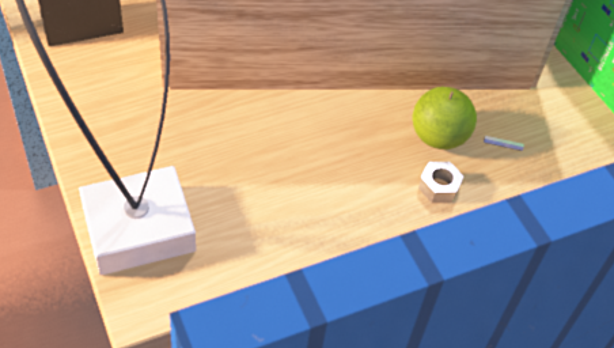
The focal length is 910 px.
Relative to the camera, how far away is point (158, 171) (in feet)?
2.990

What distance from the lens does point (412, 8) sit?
95.1 centimetres

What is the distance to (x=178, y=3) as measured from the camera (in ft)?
3.028

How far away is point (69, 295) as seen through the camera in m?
1.699

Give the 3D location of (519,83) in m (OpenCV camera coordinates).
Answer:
(0.246, -0.105, 1.058)

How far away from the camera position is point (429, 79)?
1.042 meters

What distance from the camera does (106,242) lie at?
2.816ft

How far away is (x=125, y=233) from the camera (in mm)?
866

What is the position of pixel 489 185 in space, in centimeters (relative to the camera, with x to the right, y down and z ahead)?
(19.5, 1.2, 98.0)

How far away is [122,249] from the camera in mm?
857

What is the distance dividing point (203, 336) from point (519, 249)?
0.105 meters

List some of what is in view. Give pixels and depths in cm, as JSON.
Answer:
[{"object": "nut", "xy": [443, 174], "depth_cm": 97.3}]
